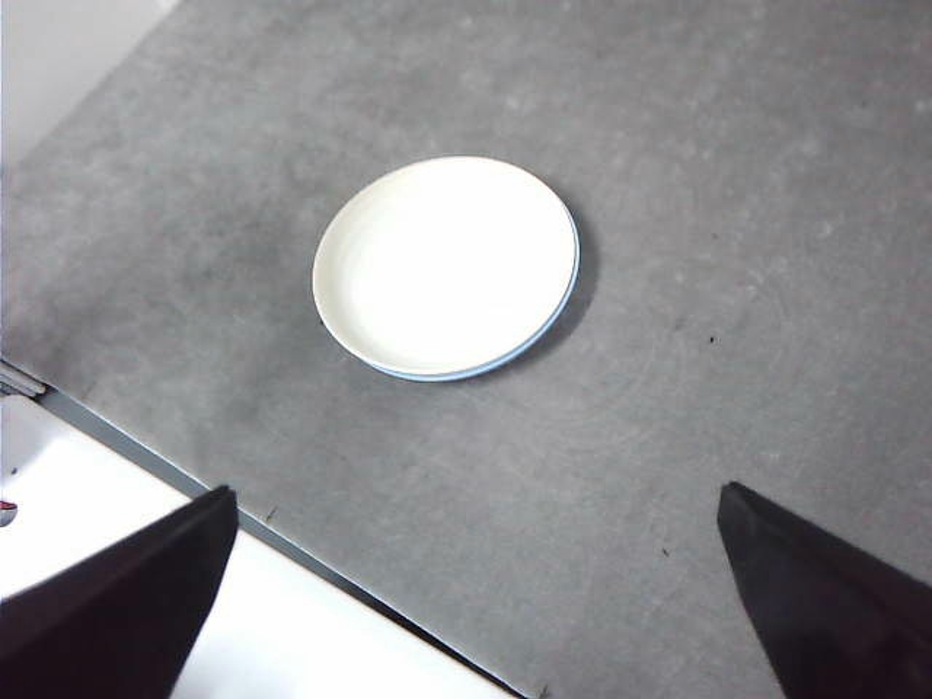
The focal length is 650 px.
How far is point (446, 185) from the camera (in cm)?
55.4
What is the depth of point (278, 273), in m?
0.575
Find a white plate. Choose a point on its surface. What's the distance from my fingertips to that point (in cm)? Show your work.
Where the fingertips would meet: at (482, 505), depth ≈ 12.3 cm
White plate: at (443, 267), depth ≈ 52.1 cm
Ahead = object depth − fingertip depth = 52.1 − 12.3 = 39.8 cm
Right of the fingertips ≈ -2.8 cm
Down from the fingertips ≈ -9.4 cm
Total distance = √(ahead² + right² + down²) = √(39.8² + (-2.8)² + (-9.4)²) = 41.0 cm
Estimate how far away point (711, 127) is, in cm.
54.1
